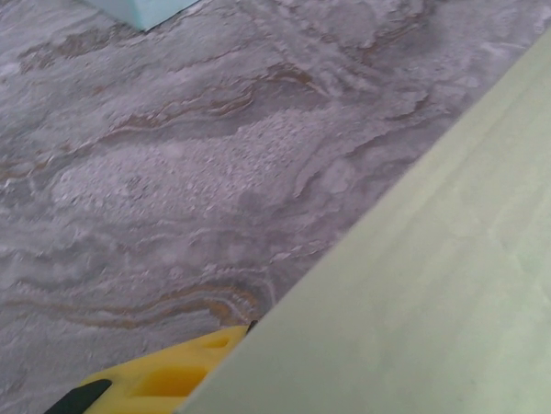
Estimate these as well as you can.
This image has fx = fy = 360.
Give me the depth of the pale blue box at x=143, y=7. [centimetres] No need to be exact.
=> Along the camera's viewing axis, the pale blue box is 25 cm out.
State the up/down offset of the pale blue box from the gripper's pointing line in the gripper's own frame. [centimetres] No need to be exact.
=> To line the gripper up with the pale blue box in its own frame, it must move 9 cm up.
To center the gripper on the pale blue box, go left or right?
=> Measured against the claw, the pale blue box lies left.
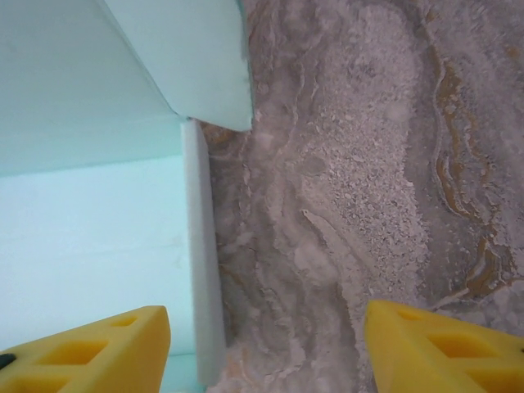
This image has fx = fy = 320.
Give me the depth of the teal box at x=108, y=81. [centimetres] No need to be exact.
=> Along the camera's viewing axis, the teal box is 9 cm out.
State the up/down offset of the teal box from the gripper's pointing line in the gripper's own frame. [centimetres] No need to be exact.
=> To line the gripper up with the teal box in its own frame, it must move 6 cm up.
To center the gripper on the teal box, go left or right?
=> Measured against the claw, the teal box lies left.
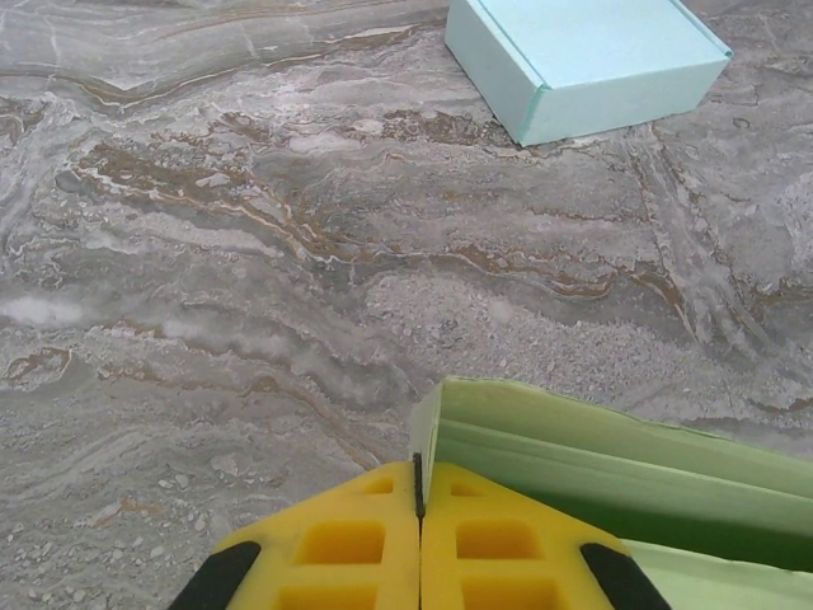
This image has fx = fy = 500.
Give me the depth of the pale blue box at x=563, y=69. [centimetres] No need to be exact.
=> Along the camera's viewing axis, the pale blue box is 28 cm out.
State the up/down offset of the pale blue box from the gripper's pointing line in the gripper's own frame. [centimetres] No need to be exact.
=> To line the gripper up with the pale blue box in its own frame, it must move 7 cm up.
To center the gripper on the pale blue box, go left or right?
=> Measured against the claw, the pale blue box lies right.
